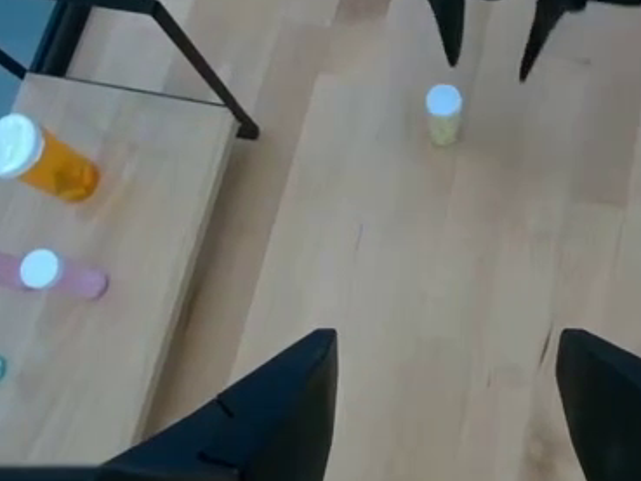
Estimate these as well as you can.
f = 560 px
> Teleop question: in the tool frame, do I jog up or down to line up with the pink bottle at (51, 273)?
down
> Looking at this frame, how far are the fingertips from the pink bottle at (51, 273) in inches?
~14.0 inches
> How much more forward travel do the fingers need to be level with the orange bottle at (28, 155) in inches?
~11.2 inches
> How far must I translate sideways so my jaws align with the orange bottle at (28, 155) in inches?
left by 10.3 inches
